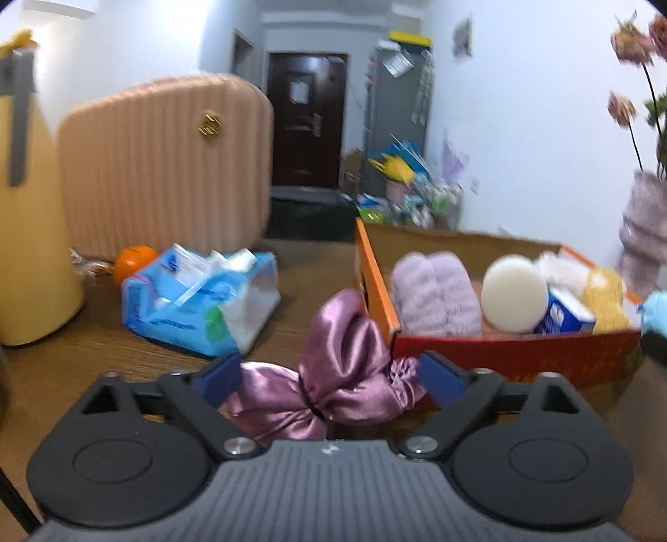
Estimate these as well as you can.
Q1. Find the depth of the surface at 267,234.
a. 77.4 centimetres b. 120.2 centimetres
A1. b

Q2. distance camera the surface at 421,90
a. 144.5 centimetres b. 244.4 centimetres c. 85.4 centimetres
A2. b

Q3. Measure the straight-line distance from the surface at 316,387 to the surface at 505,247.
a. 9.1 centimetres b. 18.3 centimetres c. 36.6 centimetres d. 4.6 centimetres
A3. c

